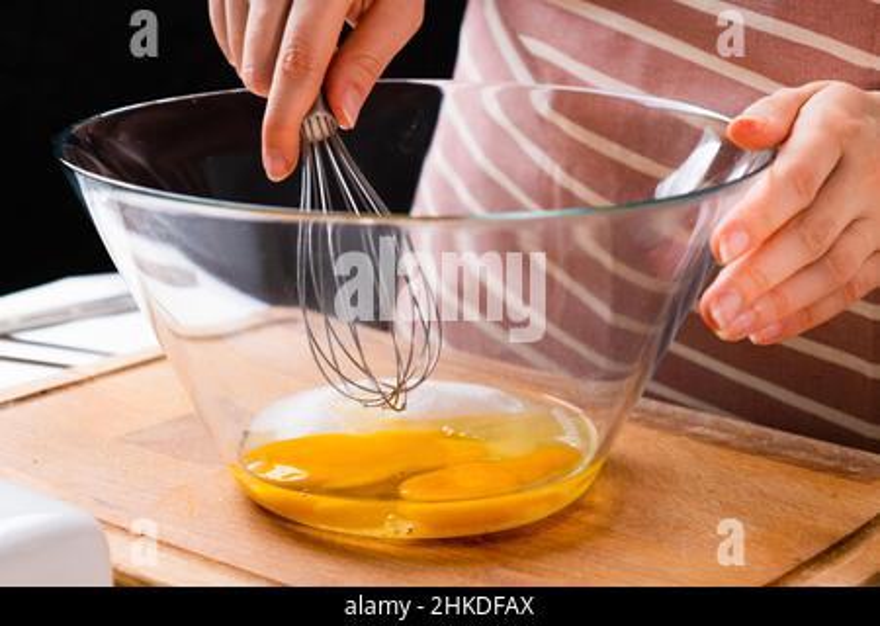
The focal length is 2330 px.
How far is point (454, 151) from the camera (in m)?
1.013
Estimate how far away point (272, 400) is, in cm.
81.6
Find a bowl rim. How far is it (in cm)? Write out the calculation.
Location: (405, 220)
Edges: (65, 167), (775, 155)
Span in the image = sqrt((775 - 65)^2 + (167 - 155)^2) = 710 px
Real span: about 22.1 cm
Distance = focal length * real span / span in the image = 2330 * 22.1 / 710 = 72.5 cm
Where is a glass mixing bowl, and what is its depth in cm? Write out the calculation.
Location: (446, 270)
Edges: (135, 294), (699, 282)
Span in the image = sqrt((699 - 135)^2 + (294 - 282)^2) = 564 px
Real span: about 19.2 cm
Distance = focal length * real span / span in the image = 2330 * 19.2 / 564 = 79.3 cm
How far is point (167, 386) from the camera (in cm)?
93.1
